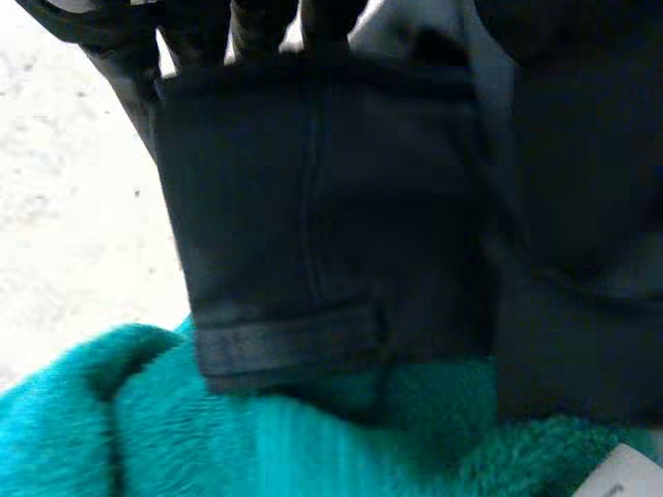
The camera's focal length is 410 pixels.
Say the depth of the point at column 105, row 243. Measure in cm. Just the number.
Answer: 48.6
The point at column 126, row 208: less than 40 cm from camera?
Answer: No
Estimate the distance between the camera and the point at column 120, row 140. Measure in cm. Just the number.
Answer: 48.2
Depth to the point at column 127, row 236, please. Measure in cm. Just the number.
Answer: 49.8
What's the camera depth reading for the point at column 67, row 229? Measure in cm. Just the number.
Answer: 46.6
